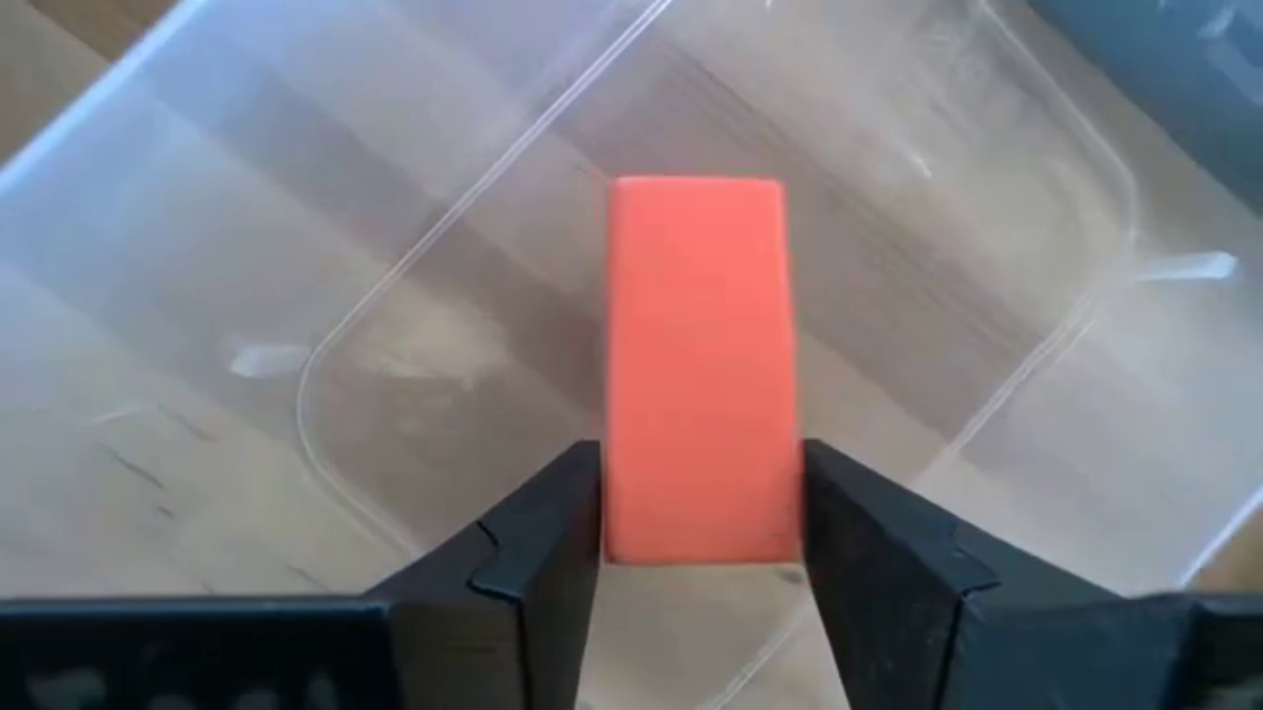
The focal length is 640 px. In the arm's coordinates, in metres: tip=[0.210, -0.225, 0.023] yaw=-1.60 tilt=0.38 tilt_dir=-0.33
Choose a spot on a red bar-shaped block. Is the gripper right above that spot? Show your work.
Red bar-shaped block: at (695, 365)
Spot straight below the gripper: (704, 464)
Gap right in the image ≈ -0.003 m
Gap up in the image ≈ 0.017 m
Image right, in the arm's axes = (cos(yaw), sin(yaw)) = (cos(-1.60), sin(-1.60)) = (-0.029, -1.000)
Image up, in the arm's axes = (-sin(yaw), cos(yaw)) = (1.000, -0.029)
Move = gap right * image right + gap up * image up = -0.003 * (-0.029, -1.000) + 0.017 * (1.000, -0.029) = (0.017, 0.003) m
New position = tip + move = (0.210, -0.225) + (0.017, 0.003) = (0.227, -0.222) m
Length of the move = sqrt(0.017^2 + 0.003^2) = 0.017 m
Lined up (within 0.02 m)? 0.017 < 0.02, so yes
